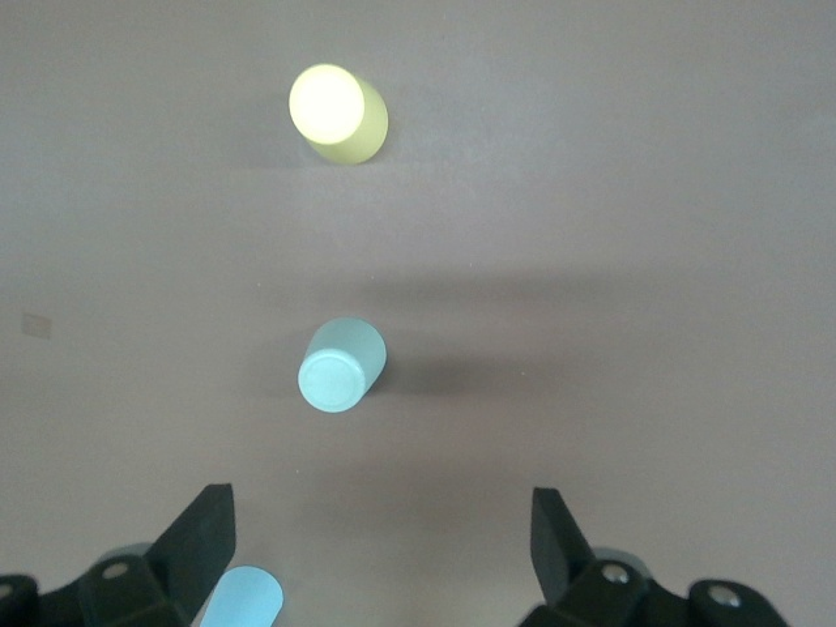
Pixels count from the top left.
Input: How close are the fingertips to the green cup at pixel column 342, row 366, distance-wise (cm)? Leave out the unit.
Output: 25.8
